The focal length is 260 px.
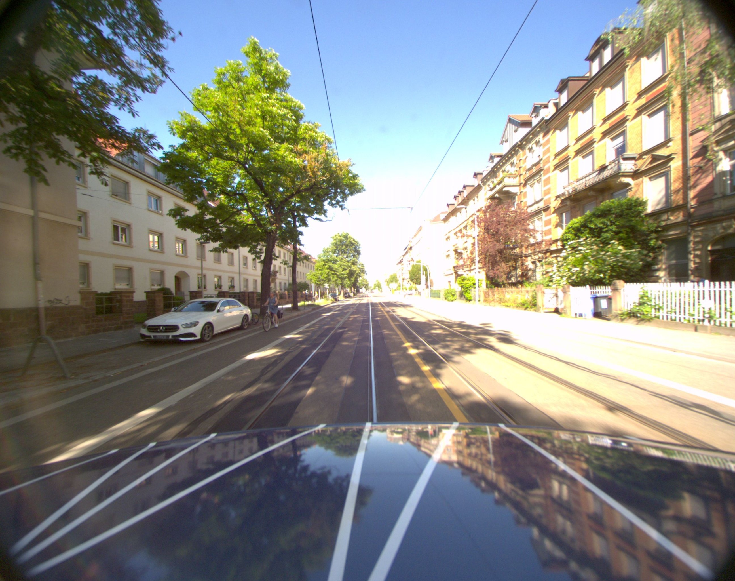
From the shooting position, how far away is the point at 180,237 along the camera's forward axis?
22.6 m

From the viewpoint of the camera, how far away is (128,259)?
57.8ft

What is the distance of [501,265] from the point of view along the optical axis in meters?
20.0

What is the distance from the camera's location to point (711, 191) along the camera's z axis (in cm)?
1168

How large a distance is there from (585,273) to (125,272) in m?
28.3

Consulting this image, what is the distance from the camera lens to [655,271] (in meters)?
14.1

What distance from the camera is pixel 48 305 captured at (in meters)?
8.36

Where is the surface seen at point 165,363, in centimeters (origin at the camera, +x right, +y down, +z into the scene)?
(-527, 182, 670)

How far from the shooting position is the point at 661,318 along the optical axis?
8585mm

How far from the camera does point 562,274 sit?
49.4ft

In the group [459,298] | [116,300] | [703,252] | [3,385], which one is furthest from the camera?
[459,298]

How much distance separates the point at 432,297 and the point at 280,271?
27.9m

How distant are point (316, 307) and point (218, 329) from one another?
52.8ft

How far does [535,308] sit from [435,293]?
22867mm

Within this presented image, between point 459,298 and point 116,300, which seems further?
point 459,298

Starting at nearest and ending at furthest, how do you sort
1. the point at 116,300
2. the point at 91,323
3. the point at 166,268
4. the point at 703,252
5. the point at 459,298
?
the point at 91,323, the point at 116,300, the point at 703,252, the point at 166,268, the point at 459,298

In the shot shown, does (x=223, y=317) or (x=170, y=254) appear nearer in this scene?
(x=223, y=317)

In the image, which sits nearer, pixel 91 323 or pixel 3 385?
pixel 3 385

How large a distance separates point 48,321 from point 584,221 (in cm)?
2509

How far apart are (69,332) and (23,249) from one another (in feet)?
9.48

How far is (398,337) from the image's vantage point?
8.84m

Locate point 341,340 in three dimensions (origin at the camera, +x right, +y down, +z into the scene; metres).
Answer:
(-0.96, 1.61, 8.95)

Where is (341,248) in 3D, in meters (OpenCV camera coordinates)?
(-6.01, -9.71, 56.33)
